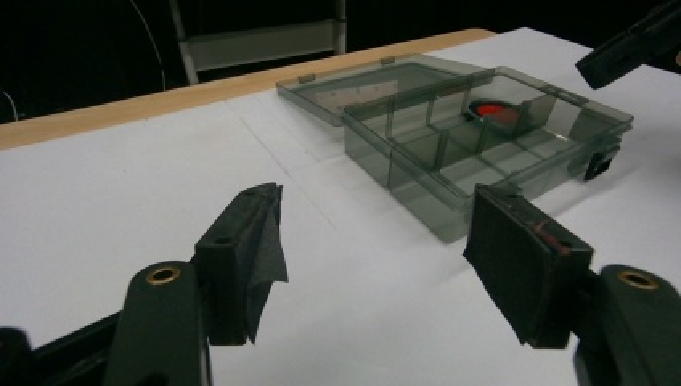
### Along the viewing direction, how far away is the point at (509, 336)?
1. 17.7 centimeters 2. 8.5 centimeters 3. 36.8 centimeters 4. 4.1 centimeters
1

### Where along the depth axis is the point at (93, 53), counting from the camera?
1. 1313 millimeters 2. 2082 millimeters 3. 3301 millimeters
1

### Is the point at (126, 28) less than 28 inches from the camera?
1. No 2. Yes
1

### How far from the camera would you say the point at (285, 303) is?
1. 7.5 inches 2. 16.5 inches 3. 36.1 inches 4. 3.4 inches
1

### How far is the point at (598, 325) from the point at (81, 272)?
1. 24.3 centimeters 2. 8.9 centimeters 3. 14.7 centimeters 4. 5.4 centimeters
1

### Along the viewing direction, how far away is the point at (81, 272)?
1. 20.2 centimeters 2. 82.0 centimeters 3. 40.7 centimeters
1

